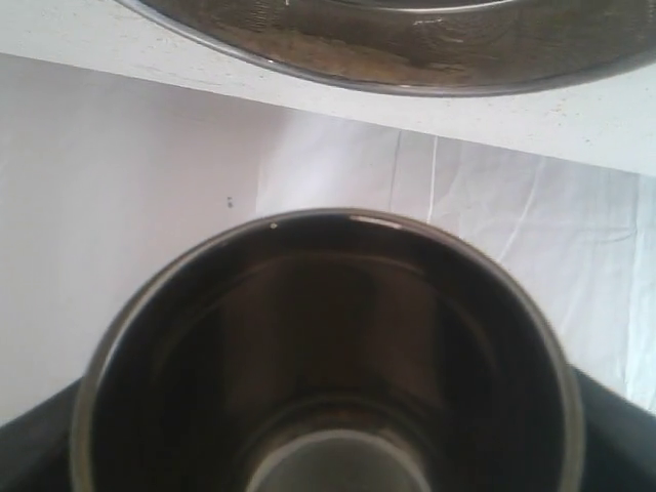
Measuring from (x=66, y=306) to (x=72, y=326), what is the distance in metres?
0.019

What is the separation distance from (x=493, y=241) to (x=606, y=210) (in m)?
0.187

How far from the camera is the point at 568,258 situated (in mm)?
667

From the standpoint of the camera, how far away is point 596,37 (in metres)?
0.178

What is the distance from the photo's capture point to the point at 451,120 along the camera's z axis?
18.42 inches

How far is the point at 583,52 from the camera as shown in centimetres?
18.3

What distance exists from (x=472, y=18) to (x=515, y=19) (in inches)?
0.74

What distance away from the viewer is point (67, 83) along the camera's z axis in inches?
19.18

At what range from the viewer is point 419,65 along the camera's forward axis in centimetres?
22.6

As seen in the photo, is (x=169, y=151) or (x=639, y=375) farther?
(x=639, y=375)

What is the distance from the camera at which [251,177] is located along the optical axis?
53.5 cm

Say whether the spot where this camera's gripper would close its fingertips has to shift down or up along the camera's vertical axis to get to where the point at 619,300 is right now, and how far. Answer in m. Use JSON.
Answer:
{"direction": "down", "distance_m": 0.073}

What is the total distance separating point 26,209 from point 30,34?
158mm

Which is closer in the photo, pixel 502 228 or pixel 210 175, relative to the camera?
pixel 210 175

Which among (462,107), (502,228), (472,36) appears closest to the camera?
(472,36)

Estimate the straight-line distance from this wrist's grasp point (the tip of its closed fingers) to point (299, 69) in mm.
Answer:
154

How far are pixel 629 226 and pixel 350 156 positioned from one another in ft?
1.377

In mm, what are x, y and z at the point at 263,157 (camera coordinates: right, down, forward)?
(-67, -71, 540)

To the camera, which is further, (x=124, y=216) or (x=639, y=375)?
(x=639, y=375)

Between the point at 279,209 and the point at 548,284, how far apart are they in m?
0.367

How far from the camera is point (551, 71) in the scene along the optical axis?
19.2cm

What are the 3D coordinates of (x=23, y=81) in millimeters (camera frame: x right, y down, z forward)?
(-283, -133, 476)

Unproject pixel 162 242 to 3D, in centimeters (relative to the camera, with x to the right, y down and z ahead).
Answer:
(-16.3, 1.9, 50.4)

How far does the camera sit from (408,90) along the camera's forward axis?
0.229m

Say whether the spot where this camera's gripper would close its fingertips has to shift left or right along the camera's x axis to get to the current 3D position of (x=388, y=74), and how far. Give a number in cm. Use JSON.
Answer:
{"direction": "right", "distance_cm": 2.7}

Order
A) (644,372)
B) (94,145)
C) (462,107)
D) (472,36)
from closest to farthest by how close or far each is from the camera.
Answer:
(472,36) < (462,107) < (94,145) < (644,372)

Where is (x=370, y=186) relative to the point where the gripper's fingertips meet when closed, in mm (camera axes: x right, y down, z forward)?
(49, -75, 461)
